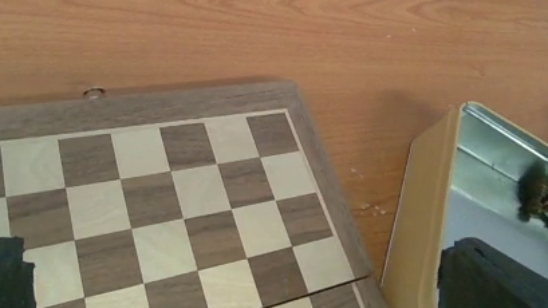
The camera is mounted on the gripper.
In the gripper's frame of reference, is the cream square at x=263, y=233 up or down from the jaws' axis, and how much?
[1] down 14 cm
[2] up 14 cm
[1]

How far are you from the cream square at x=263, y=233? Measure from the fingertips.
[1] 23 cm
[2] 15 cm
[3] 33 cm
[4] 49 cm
[1]

